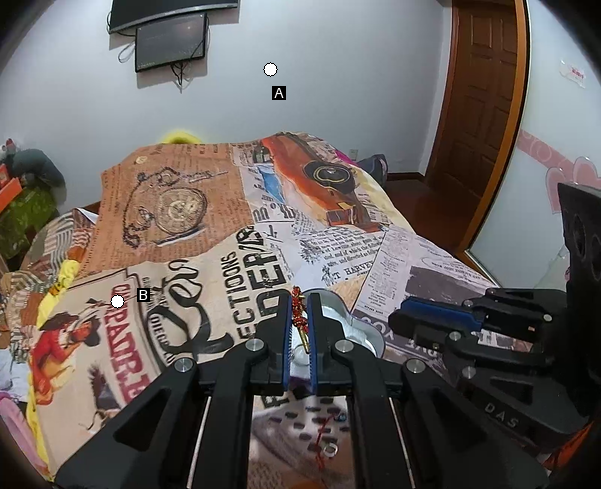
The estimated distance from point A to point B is 135.8 centimetres.
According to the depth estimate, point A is 105.5 centimetres from the camera.
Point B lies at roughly 25.9 centimetres from the camera.
